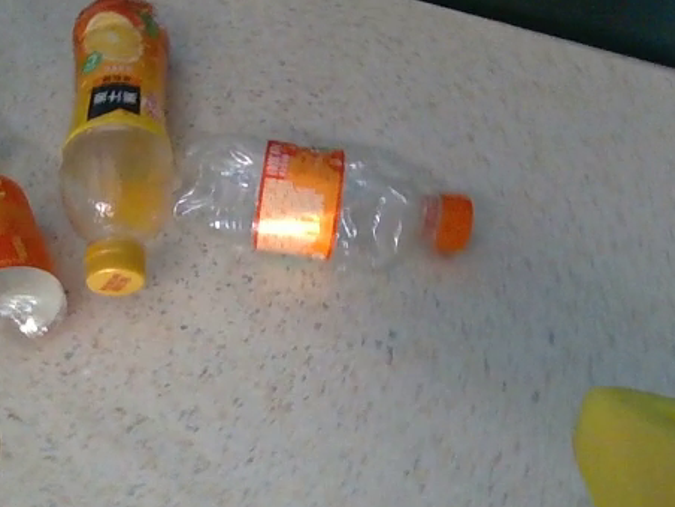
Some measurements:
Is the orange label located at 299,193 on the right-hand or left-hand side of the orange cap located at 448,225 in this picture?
Left.

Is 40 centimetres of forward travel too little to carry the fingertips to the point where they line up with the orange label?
No.

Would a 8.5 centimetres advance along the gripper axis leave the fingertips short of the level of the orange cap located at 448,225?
Yes.

